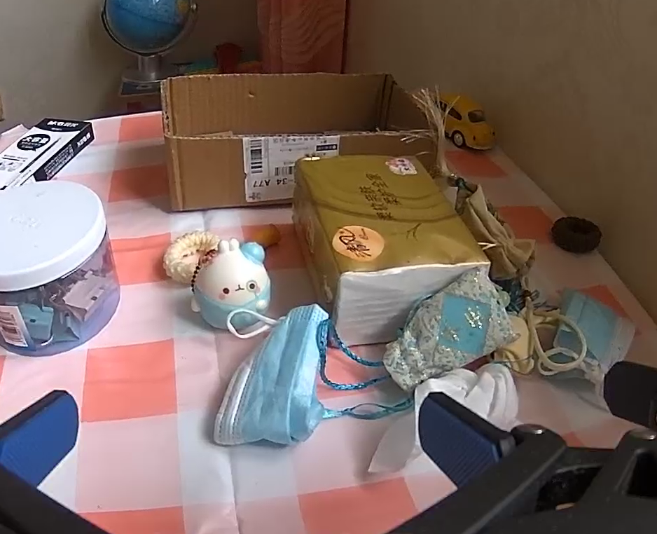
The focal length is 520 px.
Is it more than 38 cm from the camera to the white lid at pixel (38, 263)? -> no
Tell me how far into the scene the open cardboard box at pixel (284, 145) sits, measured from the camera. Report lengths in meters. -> approximately 0.390 m
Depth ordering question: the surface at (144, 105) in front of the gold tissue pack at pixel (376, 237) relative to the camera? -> no
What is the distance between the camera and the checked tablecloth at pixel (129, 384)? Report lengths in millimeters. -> approximately 278 mm
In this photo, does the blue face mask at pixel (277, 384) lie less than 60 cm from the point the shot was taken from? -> yes
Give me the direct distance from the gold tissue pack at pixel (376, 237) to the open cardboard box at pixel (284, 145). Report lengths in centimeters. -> approximately 12.9 cm
